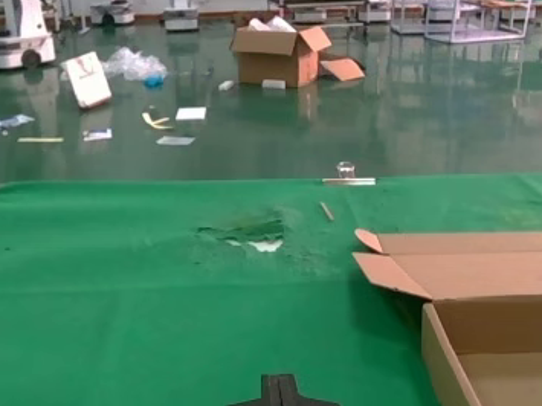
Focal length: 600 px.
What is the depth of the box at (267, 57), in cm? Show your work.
Real size ≈ 55.0 cm
Opposite edges: (237, 58), (318, 56)
Apparent size = √((318 − 237)² + (58 − 56)²) = 81 px
Depth = focal length × real size ÷ apparent size = 600 × 55.0 ÷ 81 = 407.4 cm
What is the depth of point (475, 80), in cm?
412.6
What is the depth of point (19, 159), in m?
2.970
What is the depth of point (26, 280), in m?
0.584
